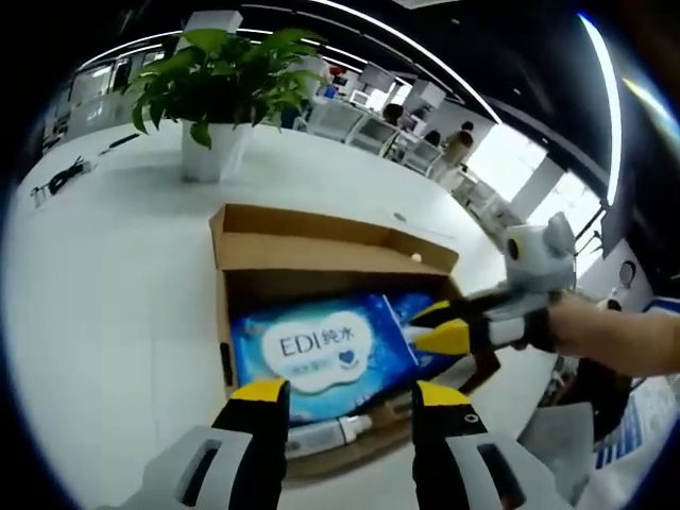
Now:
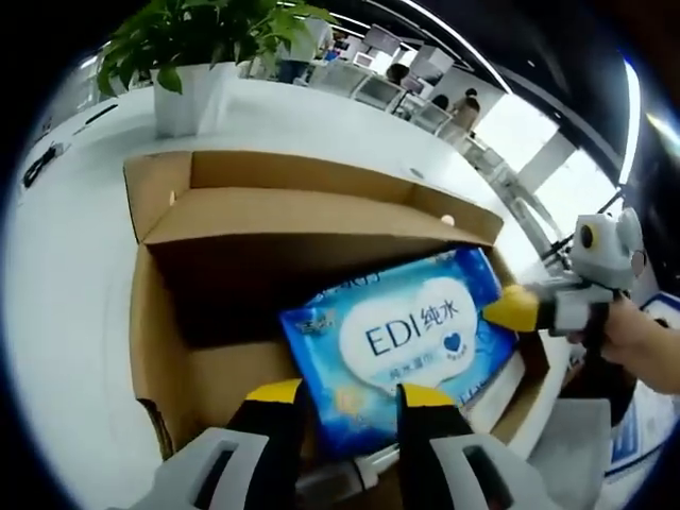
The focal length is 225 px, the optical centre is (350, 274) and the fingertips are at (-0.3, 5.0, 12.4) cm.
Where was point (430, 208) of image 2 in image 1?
[403, 248]
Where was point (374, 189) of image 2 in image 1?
[361, 236]
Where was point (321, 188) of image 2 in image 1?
[323, 236]
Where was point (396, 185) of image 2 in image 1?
[378, 232]
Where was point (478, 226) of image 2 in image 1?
[440, 261]
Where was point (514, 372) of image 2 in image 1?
[461, 372]
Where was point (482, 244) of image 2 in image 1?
[440, 275]
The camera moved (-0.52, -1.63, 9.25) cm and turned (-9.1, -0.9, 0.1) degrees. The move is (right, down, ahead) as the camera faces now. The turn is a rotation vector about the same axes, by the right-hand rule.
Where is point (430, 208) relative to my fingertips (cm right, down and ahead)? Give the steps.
Same point in image 1: (403, 248)
Lens distortion: too large to triangulate
Depth ≈ 29.2 cm
Right of the camera ≈ 11.2 cm
Down from the camera ≈ -9.2 cm
Offset = (right, down, depth) − fingertips = (11.2, -9.2, 29.2) − (-0.3, 5.0, 12.4) = (11.5, -14.2, 16.8) cm
Between the fingers? no
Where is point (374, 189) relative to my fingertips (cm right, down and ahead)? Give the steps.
Same point in image 1: (361, 236)
Lens distortion: small
With the camera's turn undone = (361, 236) rotated by (9.1, 0.9, -0.1) degrees = (365, 198)
Parallax in x = 365 − 374 = -9 px, too small to triangulate
Depth ≈ 28.4 cm
Right of the camera ≈ 3.2 cm
Down from the camera ≈ -11.3 cm
Offset = (right, down, depth) − fingertips = (3.2, -11.3, 28.4) − (-0.3, 5.0, 12.4) = (3.5, -16.3, 16.0) cm
Between the fingers? no
